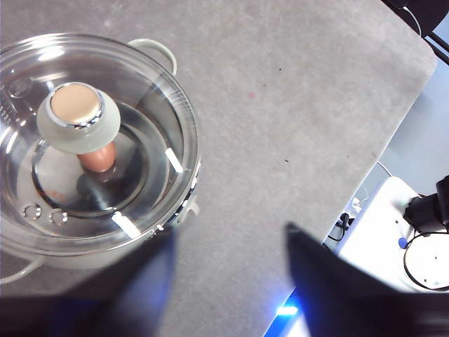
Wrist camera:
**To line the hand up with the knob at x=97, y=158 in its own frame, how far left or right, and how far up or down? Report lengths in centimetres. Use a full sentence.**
The sideways and vertical offset from the gripper's axis to the knob at x=97, y=158 is 16.0 cm left and 5.2 cm down.

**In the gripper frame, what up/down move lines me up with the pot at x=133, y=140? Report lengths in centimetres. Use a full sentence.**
The up/down offset of the pot at x=133, y=140 from the tool axis, in gripper coordinates, is 5.2 cm down.

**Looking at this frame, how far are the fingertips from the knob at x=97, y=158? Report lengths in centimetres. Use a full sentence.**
The separation between the fingertips and the knob at x=97, y=158 measures 30.4 cm.

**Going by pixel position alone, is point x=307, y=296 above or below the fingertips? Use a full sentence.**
Point x=307, y=296 appears below the fingertips in the camera image.

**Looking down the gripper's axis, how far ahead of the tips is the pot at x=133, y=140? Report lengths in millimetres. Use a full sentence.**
The forward offset of the pot at x=133, y=140 from the gripper's fingertips along the gripper's pointing direction is 334 mm.

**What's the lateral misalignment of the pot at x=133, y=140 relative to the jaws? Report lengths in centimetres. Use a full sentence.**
Taken left-right from the claw, the pot at x=133, y=140 is located 14.0 cm left.

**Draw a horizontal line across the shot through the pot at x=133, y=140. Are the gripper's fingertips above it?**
No.

